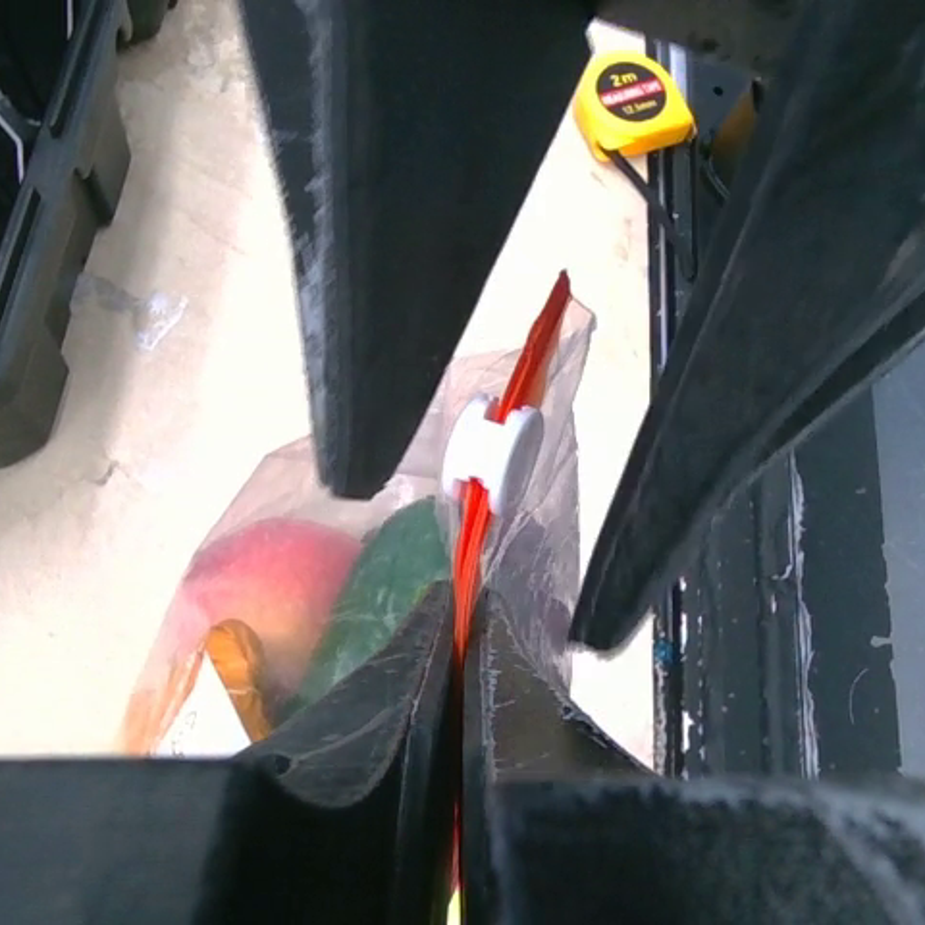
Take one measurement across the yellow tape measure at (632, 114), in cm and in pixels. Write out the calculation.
True size ≈ 6.1 cm
Opposite edges: (613, 52), (645, 153)
Size in the image = √((645 - 613)² + (153 - 52)²) = 106 px
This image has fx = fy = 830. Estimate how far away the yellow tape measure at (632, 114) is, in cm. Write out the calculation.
Distance = focal length · true size / size in the image = 830 · 6.1 / 106 = 47.8 cm
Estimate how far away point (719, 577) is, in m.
0.41
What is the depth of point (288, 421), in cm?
38.9
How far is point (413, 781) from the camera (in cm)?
7.4
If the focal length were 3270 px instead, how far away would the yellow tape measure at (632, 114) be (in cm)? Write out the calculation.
Distance = focal length · true size / size in the image = 3270 · 6.1 / 106 = 188.2 cm
